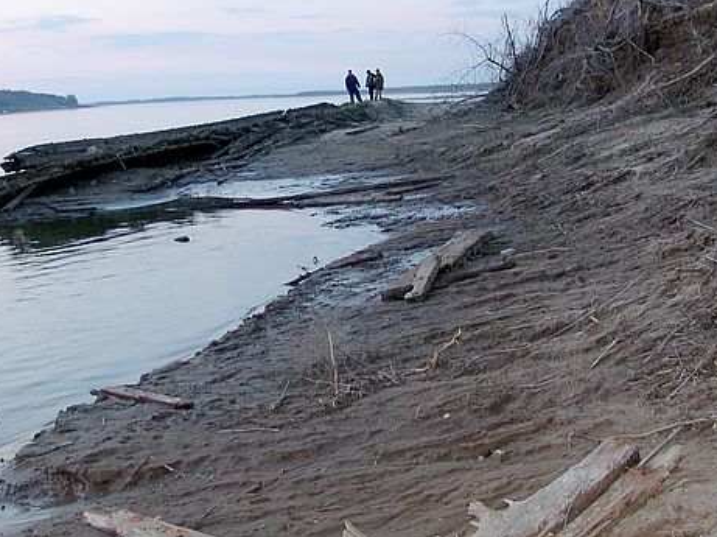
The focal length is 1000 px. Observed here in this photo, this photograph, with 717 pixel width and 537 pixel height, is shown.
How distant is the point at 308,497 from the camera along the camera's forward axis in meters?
5.58

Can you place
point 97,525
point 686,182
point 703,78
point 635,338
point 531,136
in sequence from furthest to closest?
1. point 531,136
2. point 703,78
3. point 686,182
4. point 635,338
5. point 97,525

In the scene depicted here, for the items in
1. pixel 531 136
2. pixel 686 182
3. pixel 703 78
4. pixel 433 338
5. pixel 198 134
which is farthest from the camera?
pixel 198 134

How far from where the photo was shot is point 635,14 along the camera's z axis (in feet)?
59.4

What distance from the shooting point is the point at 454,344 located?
7598 mm

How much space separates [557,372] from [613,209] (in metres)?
4.73

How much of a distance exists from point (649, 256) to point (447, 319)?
1785 millimetres

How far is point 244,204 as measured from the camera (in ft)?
65.5

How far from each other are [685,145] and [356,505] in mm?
8000

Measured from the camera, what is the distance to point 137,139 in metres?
28.2

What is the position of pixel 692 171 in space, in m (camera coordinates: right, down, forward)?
(3.58, -1.04, 10.86)

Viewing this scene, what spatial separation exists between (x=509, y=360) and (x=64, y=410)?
3569 mm

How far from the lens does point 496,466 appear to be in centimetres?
546

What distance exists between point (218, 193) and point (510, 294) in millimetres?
15001

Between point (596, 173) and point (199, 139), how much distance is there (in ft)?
59.4

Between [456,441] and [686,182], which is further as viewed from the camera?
[686,182]

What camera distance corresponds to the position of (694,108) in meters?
14.0

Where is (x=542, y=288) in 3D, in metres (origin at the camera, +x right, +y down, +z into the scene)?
(1.57, 0.17, 8.64)

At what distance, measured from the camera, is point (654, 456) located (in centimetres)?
457

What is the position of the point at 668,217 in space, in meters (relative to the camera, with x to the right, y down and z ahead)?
(2.89, -0.48, 9.47)

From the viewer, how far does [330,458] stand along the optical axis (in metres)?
6.05

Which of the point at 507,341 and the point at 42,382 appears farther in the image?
the point at 42,382

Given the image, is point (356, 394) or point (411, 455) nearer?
point (411, 455)
